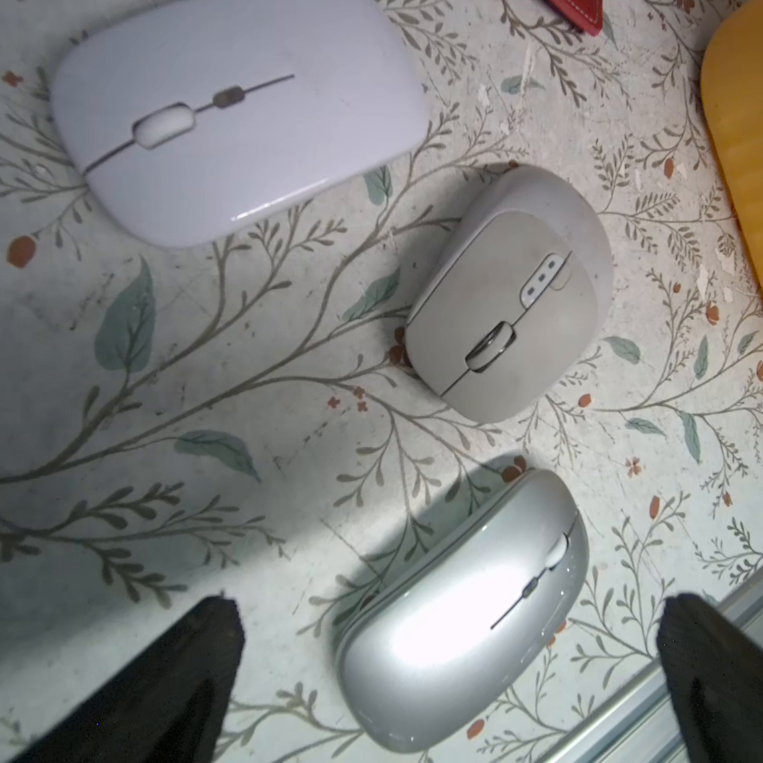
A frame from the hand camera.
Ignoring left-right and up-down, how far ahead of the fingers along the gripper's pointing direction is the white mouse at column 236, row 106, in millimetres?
78 millimetres
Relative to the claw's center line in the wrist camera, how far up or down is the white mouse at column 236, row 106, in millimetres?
92 millimetres up
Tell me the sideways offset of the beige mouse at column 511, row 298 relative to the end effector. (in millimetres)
23 millimetres to the right
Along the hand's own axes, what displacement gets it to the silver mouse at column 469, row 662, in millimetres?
9 millimetres to the right, then 68 millimetres down, then 32 millimetres forward
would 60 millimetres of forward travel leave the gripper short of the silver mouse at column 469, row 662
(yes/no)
no
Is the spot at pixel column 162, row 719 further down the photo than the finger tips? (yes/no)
yes
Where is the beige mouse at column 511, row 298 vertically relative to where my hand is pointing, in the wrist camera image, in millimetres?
38 millimetres up
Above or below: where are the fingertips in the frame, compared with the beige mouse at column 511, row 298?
below
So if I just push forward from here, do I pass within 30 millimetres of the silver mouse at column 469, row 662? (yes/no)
no
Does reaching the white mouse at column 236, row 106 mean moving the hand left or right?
left
